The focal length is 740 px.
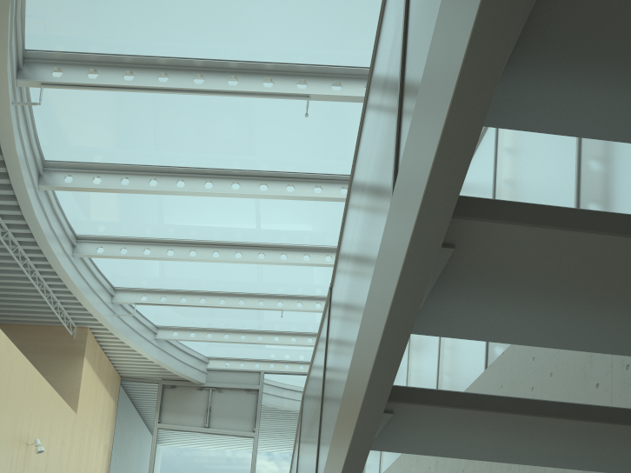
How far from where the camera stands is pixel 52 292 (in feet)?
34.6

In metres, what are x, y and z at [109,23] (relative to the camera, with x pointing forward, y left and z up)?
(6.79, 1.66, 1.61)

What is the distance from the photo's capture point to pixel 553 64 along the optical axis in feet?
3.86

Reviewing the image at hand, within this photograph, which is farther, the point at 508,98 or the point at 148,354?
the point at 148,354

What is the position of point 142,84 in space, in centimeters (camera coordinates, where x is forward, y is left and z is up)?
(711, 149, 123)

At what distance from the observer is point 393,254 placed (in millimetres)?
1333

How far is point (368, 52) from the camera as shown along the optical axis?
7.11 metres

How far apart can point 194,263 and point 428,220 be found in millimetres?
9863

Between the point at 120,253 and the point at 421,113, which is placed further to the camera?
the point at 120,253

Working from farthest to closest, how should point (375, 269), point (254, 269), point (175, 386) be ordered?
point (175, 386) → point (254, 269) → point (375, 269)

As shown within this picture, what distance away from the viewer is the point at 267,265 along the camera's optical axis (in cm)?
1089

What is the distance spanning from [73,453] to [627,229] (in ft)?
36.4

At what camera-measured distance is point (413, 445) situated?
6.29 ft

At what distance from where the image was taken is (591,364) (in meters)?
4.12

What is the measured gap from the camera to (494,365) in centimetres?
587

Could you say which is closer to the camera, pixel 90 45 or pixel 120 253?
pixel 90 45

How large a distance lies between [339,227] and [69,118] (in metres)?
3.49

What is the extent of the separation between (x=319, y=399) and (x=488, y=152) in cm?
491

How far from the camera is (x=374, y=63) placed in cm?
235

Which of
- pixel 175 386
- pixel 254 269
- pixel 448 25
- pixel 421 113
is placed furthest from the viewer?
pixel 175 386

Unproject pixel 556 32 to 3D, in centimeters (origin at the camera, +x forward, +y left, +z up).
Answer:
(113, -31, 25)

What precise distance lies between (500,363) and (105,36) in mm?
4184

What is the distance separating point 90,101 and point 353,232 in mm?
5865
